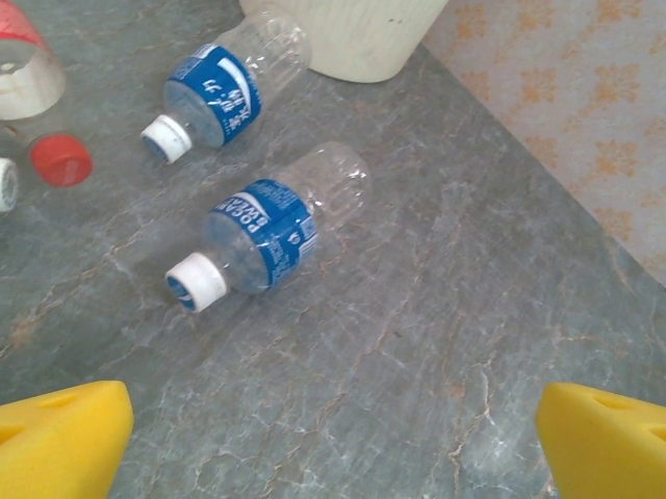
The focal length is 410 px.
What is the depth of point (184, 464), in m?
0.219
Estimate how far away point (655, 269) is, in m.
0.552
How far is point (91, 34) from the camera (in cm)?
35.5
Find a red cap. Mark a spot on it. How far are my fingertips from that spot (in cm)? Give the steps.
Where the fingertips would meet: at (333, 401), depth ≈ 9.4 cm
Red cap: at (58, 156), depth ≈ 23.6 cm
Forward = object depth − fingertip depth = 23.6 − 9.4 = 14.2 cm
Right of the fingertips ≈ -15.8 cm
Down from the fingertips ≈ -9.0 cm
Distance = √(forward² + right² + down²) = √(14.2² + (-15.8)² + (-9.0)²) = 23.1 cm
